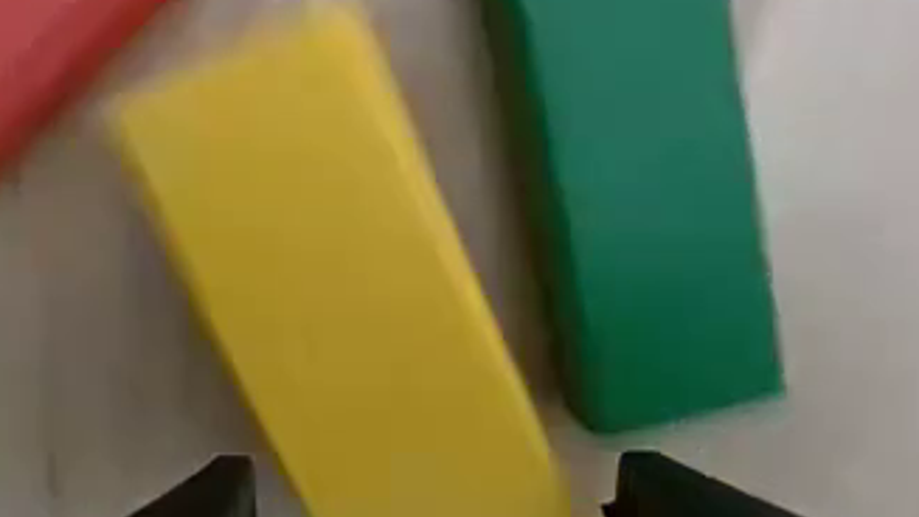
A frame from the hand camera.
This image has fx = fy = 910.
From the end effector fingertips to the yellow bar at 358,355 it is 23 mm.
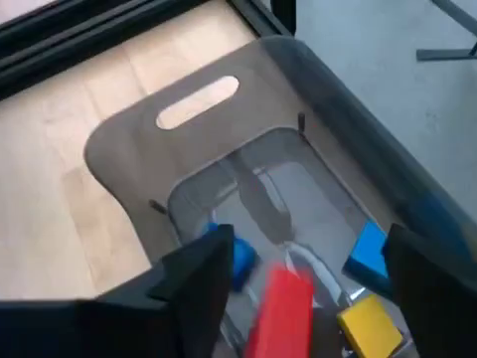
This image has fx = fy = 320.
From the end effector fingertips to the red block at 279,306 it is 85 mm.
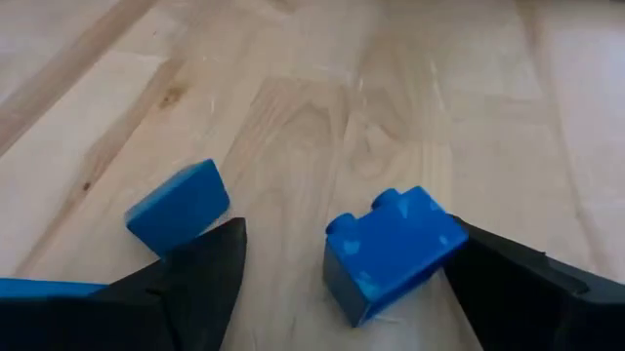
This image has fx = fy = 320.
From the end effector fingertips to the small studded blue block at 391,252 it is 33 mm.
